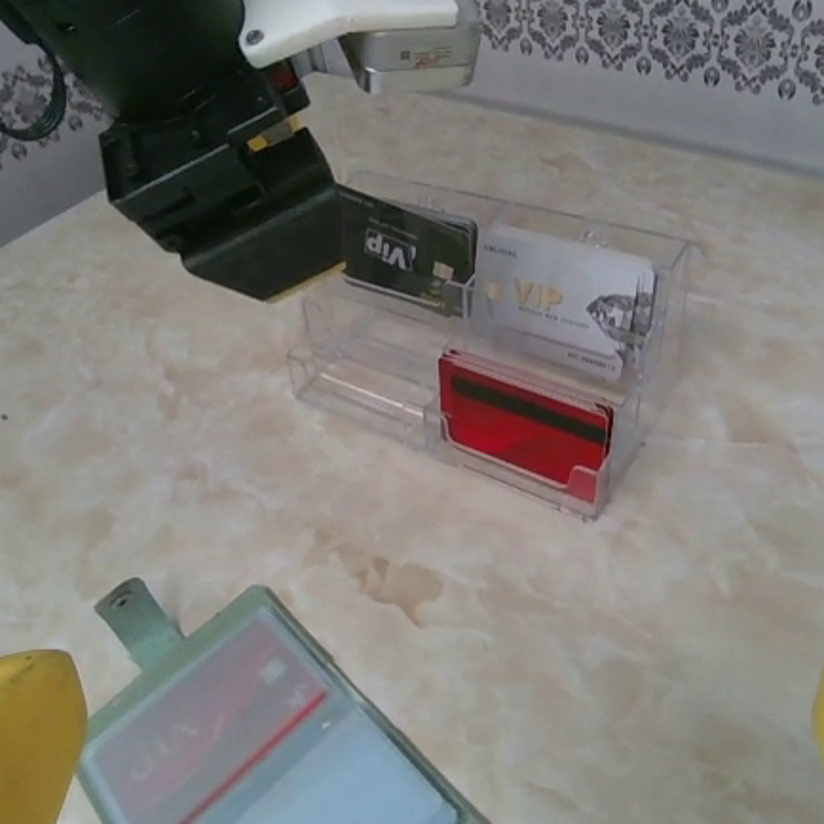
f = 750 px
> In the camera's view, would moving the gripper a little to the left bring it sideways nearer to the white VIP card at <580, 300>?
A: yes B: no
B: no
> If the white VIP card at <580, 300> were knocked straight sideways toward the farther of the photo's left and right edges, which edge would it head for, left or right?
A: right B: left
B: left
